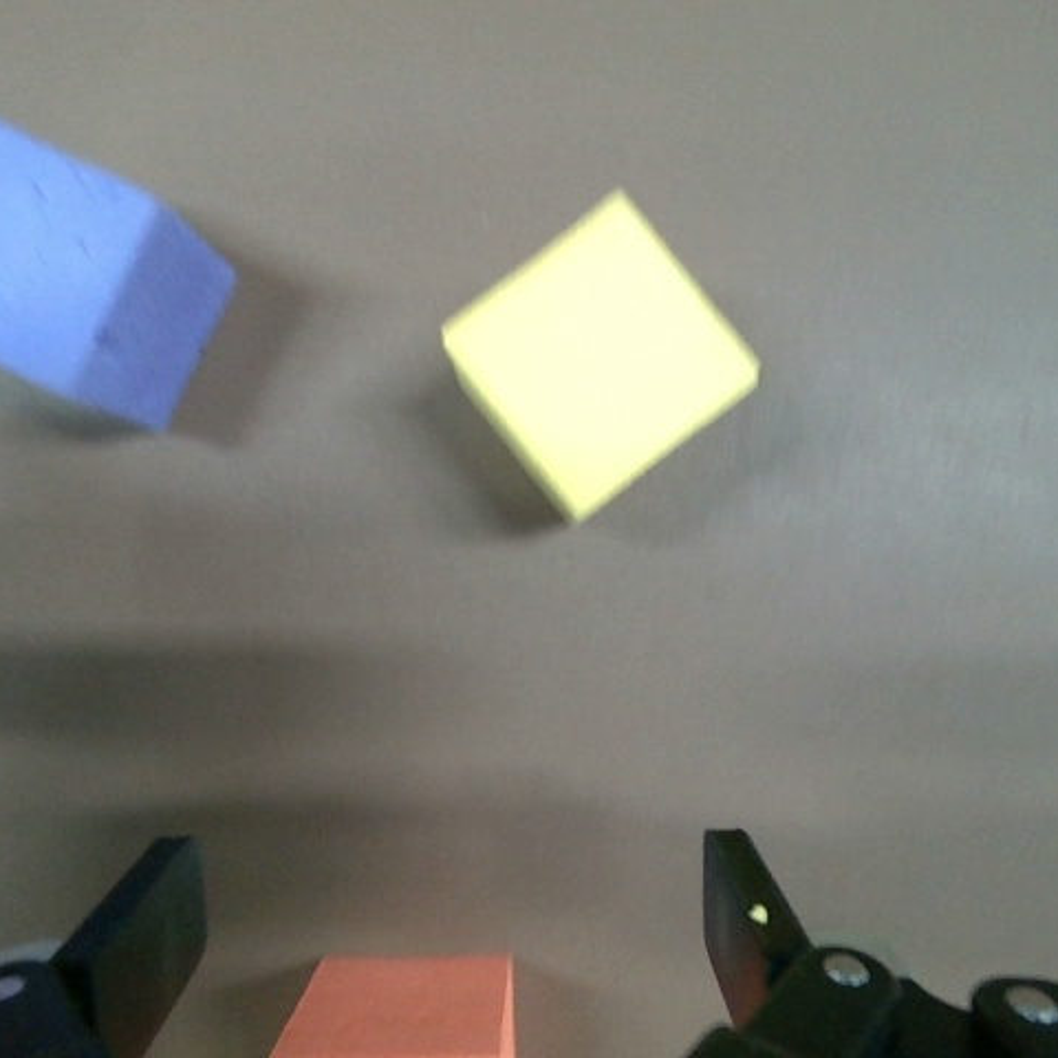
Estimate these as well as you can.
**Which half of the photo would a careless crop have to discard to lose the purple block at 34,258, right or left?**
left

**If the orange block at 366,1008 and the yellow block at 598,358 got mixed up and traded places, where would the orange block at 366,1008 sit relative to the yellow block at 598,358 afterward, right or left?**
right

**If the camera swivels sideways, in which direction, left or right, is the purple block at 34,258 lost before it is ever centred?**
right

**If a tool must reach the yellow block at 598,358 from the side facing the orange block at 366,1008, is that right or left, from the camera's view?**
left

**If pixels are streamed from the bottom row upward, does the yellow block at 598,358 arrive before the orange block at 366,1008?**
no

